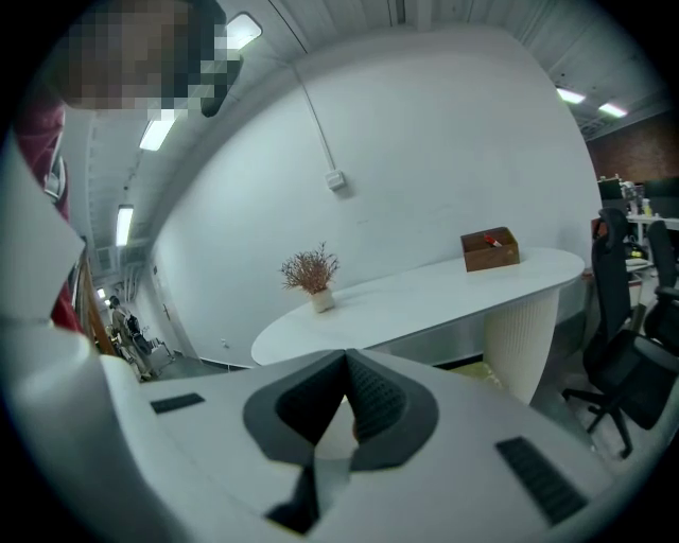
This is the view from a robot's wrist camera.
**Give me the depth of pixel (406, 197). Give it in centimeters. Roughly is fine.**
75 centimeters

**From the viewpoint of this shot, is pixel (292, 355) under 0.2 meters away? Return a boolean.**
false

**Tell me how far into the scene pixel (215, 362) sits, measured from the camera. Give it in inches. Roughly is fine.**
67 inches

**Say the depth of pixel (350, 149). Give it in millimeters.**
764 millimeters

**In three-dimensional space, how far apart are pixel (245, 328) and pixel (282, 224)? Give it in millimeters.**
1036 millimeters

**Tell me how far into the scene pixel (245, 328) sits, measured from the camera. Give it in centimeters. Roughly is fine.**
130 centimeters

